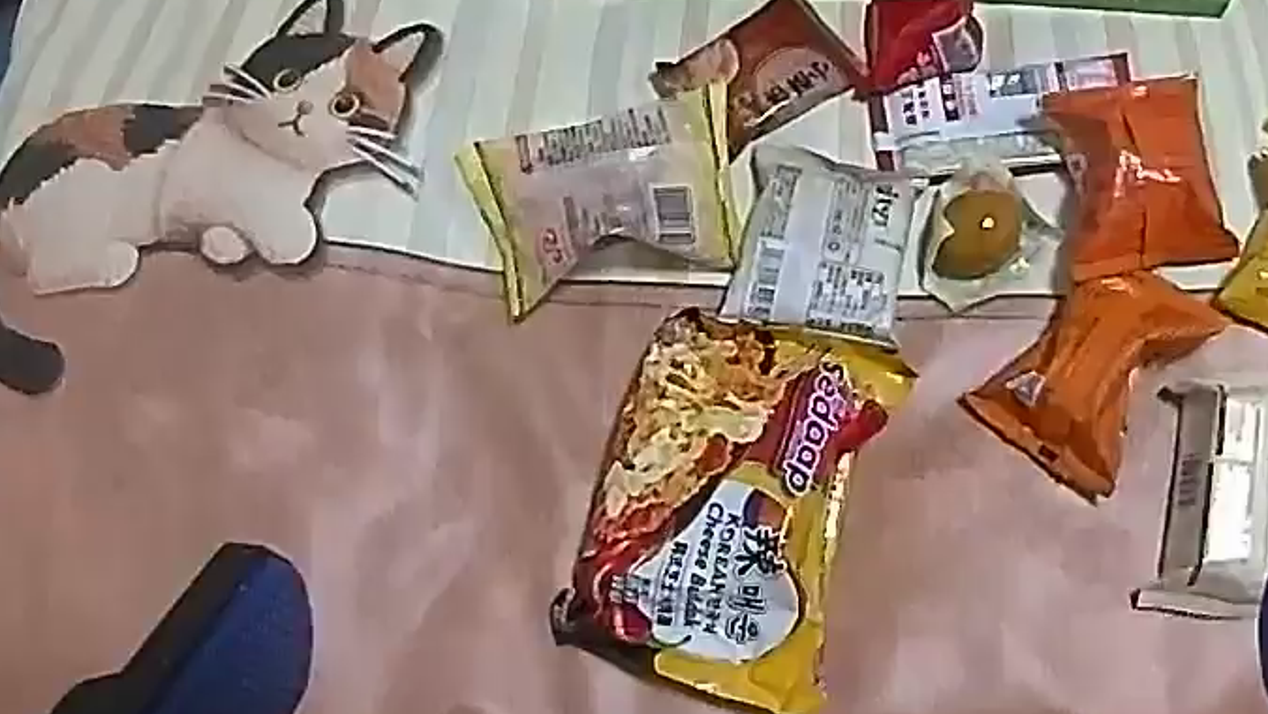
Operator: If the brown triangular pack and the brown egg-like snack traded places, would the brown egg-like snack then be on the left or right of the brown triangular pack in the photo?
Robot: Left
Operator: Compared with the spot now at the image centre, does the brown egg-like snack slip out of the picture later or earlier when the camera turns left?
Robot: Earlier
